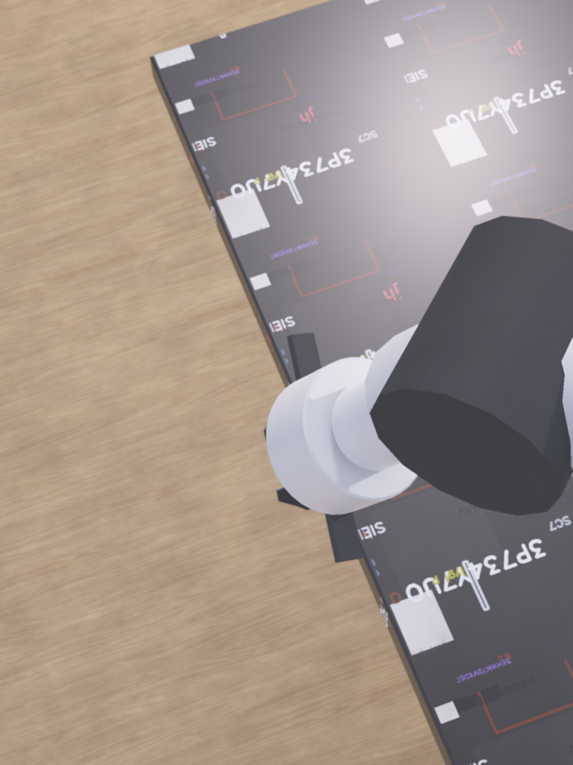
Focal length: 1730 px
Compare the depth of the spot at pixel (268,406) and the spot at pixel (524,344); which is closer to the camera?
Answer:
I'd say the spot at pixel (524,344).
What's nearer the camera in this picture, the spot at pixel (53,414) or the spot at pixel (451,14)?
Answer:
That would be the spot at pixel (451,14).
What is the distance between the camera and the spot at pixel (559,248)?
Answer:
I'd say 792 millimetres.
